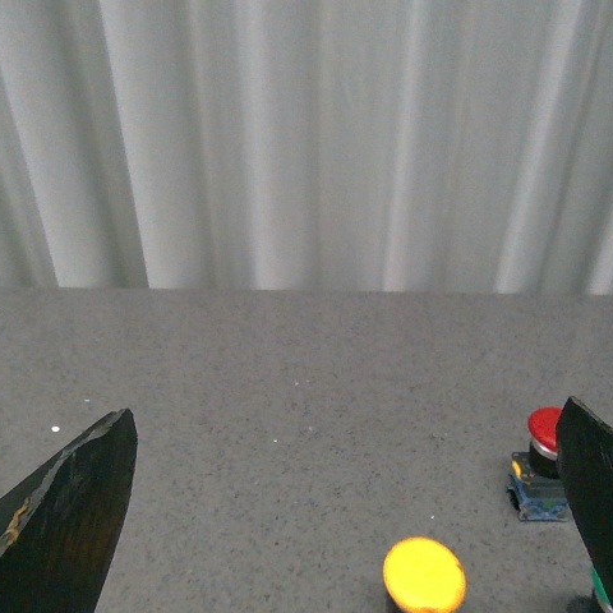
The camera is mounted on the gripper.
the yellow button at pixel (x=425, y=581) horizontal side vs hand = right
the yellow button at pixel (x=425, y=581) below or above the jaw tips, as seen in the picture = below
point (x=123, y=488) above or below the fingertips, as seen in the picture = below
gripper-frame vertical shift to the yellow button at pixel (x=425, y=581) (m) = 0.155 down
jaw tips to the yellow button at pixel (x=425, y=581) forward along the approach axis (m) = 0.063
